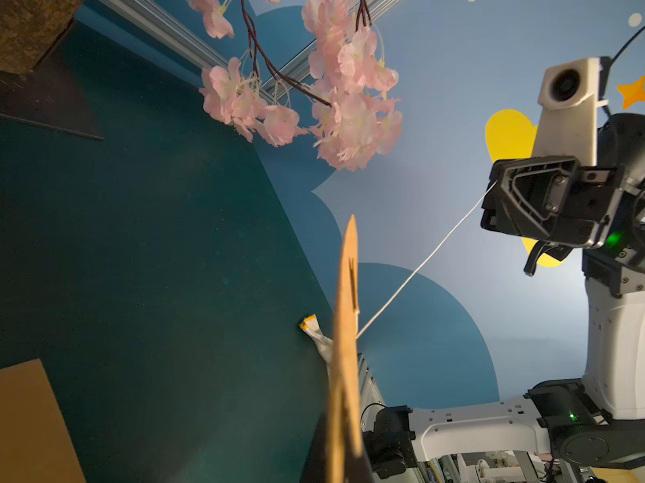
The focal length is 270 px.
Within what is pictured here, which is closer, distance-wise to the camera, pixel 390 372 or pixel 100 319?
pixel 100 319

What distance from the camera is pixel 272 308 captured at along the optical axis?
0.495m

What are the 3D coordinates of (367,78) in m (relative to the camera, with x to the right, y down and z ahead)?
(0.045, -0.152, 0.281)

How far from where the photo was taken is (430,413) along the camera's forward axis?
1.473ft

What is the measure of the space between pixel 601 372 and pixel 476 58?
606 millimetres

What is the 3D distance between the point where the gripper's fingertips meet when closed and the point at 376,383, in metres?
0.771

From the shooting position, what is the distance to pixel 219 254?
1.428ft

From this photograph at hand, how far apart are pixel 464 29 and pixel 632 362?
0.652m

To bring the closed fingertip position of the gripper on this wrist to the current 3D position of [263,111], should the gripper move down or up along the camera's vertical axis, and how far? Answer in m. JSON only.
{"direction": "up", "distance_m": 0.173}

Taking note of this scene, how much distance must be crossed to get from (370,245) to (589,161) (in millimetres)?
512

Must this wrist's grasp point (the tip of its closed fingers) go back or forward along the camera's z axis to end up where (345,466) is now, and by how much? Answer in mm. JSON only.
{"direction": "back", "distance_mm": 27}

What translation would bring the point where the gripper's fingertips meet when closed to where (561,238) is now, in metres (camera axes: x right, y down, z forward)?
(0.201, -0.060, 0.132)

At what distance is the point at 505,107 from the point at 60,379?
32.22 inches

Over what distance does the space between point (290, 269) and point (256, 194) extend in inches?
6.91

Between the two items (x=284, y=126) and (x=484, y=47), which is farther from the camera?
(x=484, y=47)

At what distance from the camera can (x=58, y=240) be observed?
0.261 metres

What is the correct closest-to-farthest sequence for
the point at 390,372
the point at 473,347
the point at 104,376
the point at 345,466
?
1. the point at 345,466
2. the point at 104,376
3. the point at 473,347
4. the point at 390,372

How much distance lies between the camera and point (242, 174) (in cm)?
60.7

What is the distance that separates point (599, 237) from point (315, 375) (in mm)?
468

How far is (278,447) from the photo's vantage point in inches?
14.53

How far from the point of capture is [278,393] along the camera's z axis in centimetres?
41.6

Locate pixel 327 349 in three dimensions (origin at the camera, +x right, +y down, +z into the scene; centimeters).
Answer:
(1.2, 21.7, 56.1)

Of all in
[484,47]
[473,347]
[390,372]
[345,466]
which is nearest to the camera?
[345,466]

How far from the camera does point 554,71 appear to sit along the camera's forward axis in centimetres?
23.3

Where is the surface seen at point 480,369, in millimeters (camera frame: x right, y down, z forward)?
(418, 317, 674)

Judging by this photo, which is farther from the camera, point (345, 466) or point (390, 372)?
point (390, 372)

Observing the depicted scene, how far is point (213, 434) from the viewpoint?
0.300 metres
